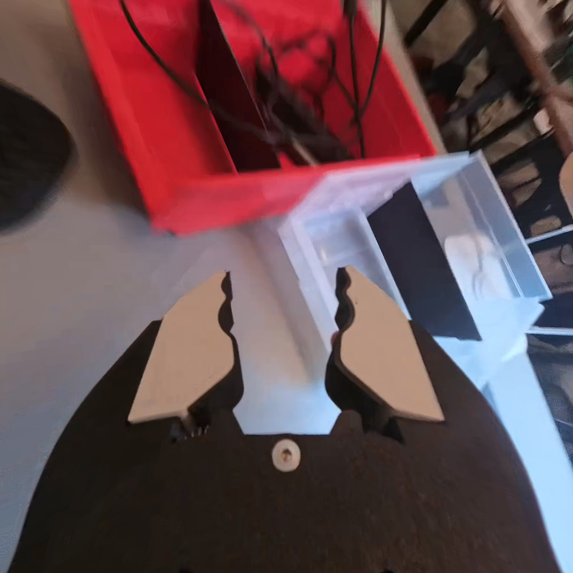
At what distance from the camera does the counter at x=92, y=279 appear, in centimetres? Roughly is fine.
That's 19 centimetres.
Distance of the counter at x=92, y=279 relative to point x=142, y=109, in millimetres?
Approximately 181 millimetres.
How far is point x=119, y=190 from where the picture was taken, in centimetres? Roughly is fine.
Close to 22 centimetres.
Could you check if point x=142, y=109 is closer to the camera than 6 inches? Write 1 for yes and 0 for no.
0
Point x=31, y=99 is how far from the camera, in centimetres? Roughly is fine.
Roughly 19 centimetres from the viewpoint.
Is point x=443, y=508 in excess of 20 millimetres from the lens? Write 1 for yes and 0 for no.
1
